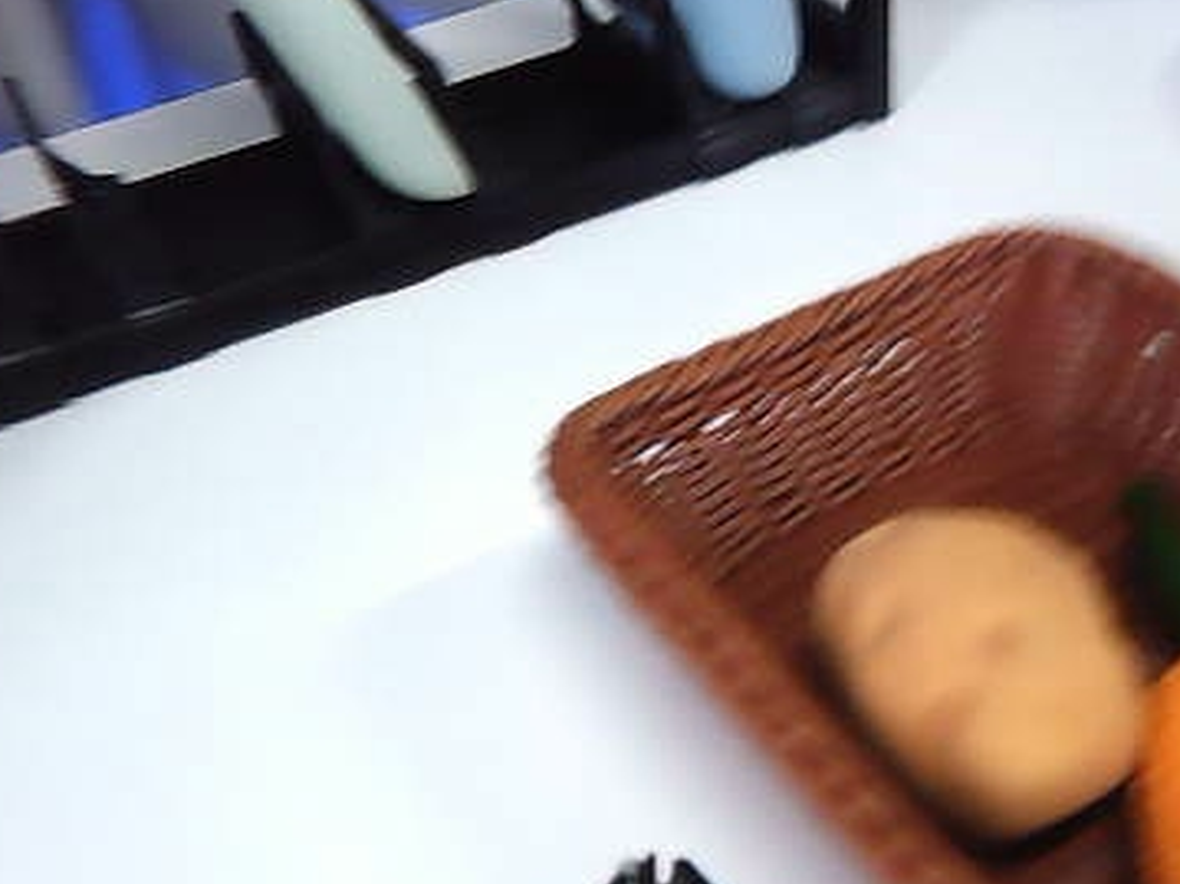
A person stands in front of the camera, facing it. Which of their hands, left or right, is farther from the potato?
right

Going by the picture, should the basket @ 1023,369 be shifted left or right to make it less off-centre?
left

